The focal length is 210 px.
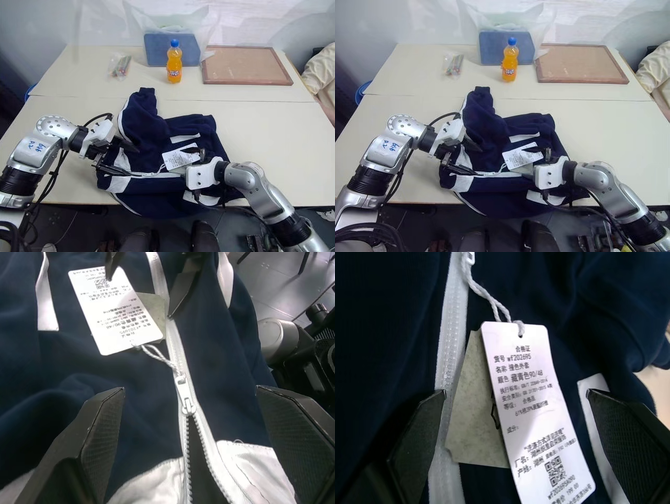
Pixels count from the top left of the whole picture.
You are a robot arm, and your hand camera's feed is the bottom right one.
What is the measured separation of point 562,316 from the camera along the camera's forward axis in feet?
0.494

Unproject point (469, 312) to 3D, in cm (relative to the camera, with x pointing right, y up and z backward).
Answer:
(-1.7, 3.5, -11.2)

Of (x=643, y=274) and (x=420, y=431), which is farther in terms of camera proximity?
(x=643, y=274)

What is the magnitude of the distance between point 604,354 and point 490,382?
0.328 ft

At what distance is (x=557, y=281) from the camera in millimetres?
142

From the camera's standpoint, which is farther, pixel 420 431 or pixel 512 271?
pixel 512 271

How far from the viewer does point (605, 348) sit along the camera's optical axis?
0.155 meters

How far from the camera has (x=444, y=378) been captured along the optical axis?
99 mm

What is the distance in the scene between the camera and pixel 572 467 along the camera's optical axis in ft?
0.401

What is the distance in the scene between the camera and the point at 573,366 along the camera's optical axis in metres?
0.156

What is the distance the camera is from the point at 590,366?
0.162 m

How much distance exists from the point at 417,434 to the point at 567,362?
0.389 feet

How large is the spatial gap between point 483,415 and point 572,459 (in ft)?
0.208

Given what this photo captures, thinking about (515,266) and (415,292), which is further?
(515,266)

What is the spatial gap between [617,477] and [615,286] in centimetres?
14.2

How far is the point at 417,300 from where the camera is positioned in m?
0.085

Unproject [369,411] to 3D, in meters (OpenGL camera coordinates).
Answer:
(-0.045, -0.011, -0.070)
